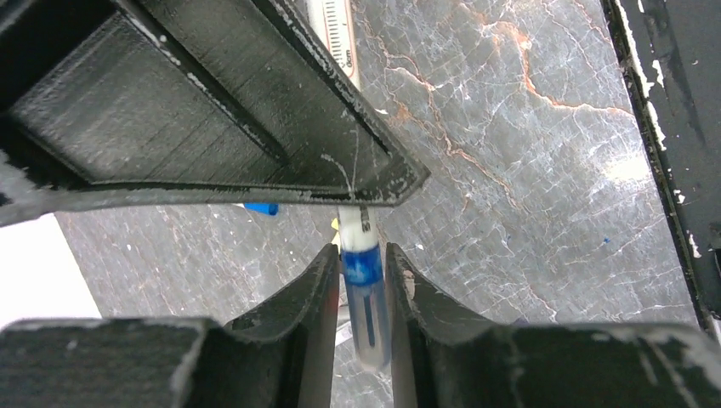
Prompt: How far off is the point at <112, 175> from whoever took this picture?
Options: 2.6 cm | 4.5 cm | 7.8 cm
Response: 7.8 cm

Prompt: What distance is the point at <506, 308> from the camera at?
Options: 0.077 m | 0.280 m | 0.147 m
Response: 0.280 m

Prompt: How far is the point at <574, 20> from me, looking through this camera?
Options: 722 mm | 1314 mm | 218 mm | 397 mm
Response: 218 mm

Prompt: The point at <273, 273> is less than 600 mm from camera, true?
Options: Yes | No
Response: Yes

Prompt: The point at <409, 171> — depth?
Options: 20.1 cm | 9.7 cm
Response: 9.7 cm

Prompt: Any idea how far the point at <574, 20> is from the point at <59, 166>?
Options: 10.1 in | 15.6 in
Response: 10.1 in

